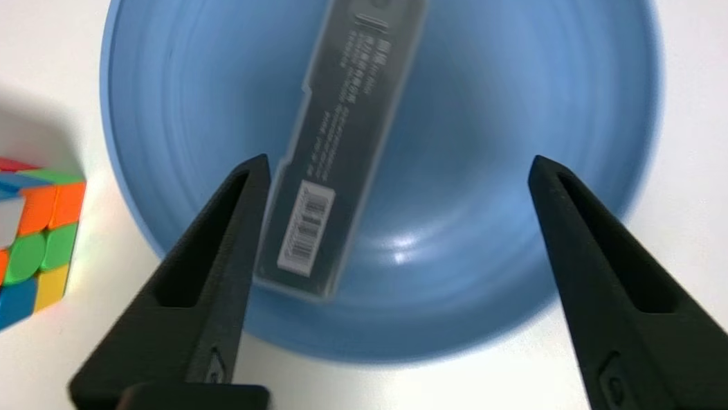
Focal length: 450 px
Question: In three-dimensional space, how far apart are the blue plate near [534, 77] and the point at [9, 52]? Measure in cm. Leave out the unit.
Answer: 22.3

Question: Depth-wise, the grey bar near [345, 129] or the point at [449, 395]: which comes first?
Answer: grey bar near [345, 129]

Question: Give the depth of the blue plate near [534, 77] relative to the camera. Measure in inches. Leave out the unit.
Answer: 7.2

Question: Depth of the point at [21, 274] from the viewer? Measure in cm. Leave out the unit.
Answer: 16.5

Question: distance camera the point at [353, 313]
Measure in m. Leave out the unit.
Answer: 0.185

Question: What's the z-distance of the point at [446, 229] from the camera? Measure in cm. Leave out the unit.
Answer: 19.0

